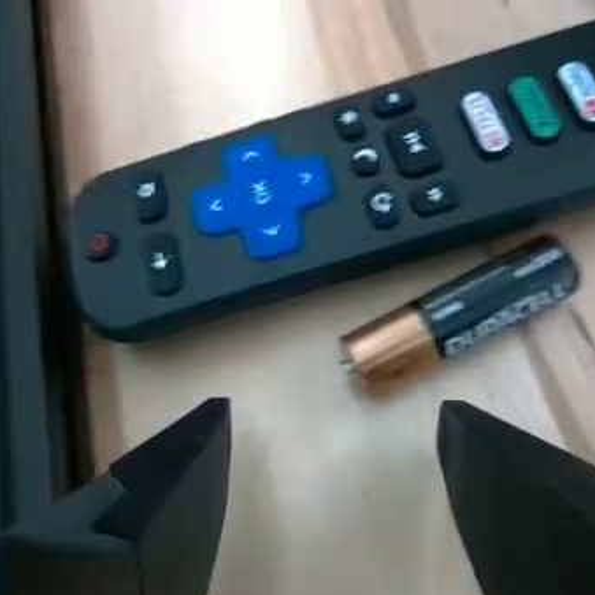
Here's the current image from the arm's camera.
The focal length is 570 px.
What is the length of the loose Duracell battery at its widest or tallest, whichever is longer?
4.8 cm

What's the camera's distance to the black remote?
11.3 cm

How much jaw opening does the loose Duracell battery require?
1.3 cm

